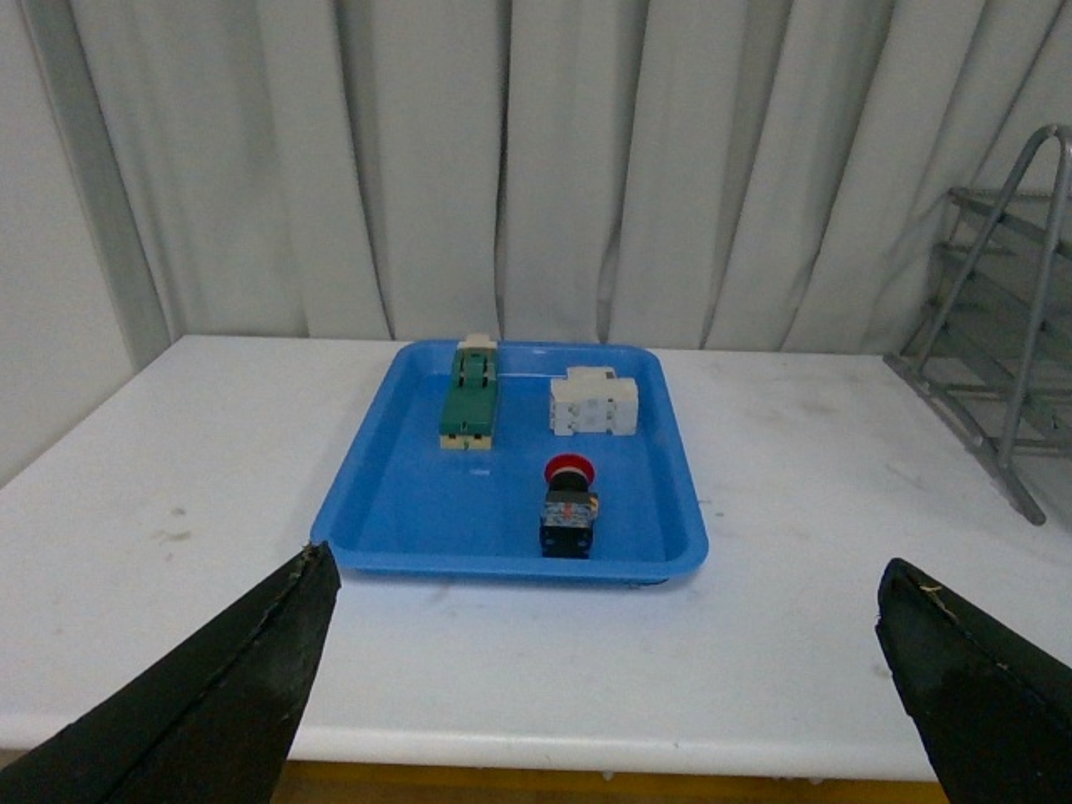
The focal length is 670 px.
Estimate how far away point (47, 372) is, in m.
0.588
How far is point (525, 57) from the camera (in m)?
0.580
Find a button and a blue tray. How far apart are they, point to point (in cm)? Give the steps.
Button: at (570, 508), depth ≈ 46.2 cm
Blue tray: at (421, 505), depth ≈ 51.7 cm
Offset across the image ≈ 11.2 cm
Depth offset = 51.7 - 46.2 = 5.5 cm
Total distance = √(offset across the image² + depth offset²) = √(11.2² + 5.5²) = 12.5 cm
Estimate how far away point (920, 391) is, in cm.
67.6
